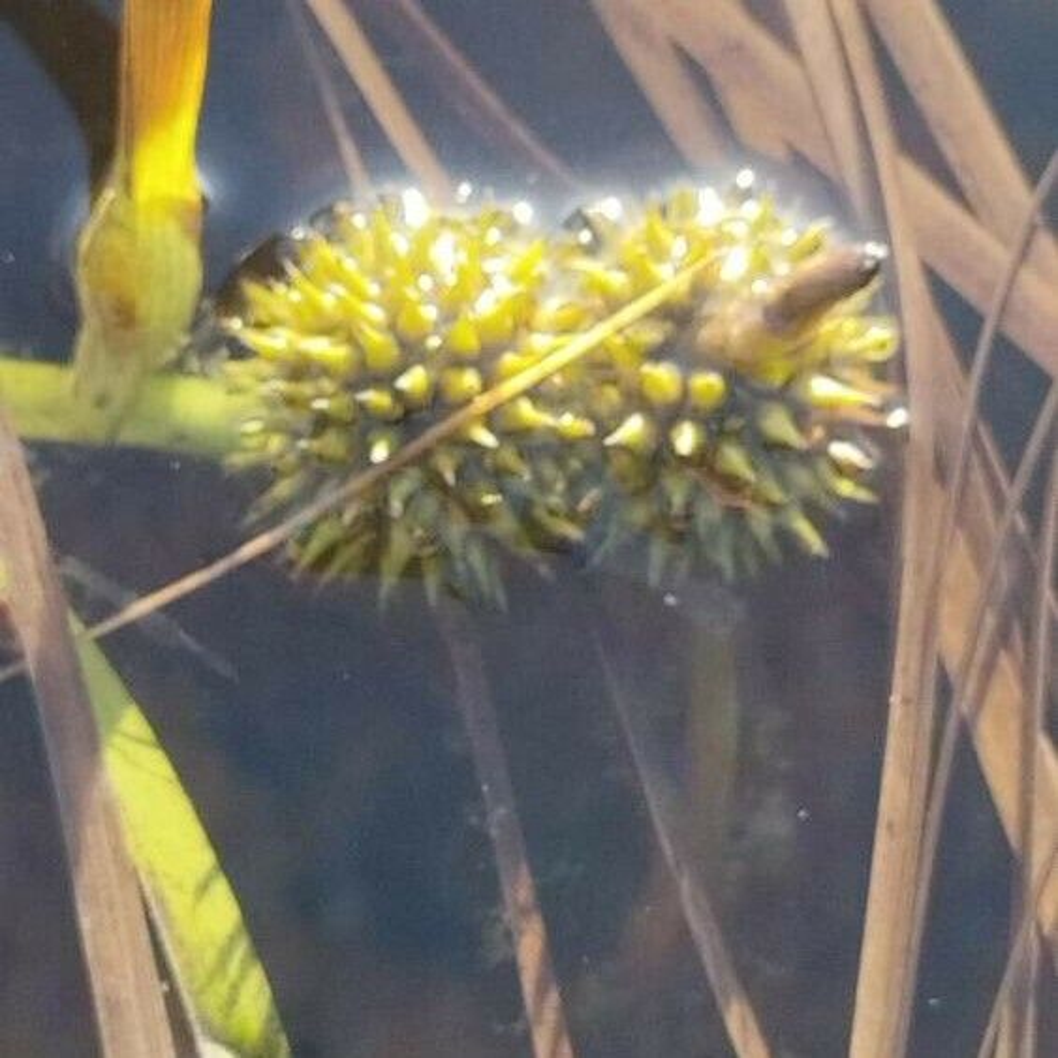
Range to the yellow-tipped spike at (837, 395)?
125 millimeters

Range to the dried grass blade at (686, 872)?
133 millimeters

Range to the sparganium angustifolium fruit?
124 millimeters

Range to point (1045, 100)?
143 millimeters

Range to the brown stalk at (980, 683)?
132 millimeters

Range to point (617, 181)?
141 millimeters

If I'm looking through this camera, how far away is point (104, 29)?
139 millimeters

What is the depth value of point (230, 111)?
141 millimeters

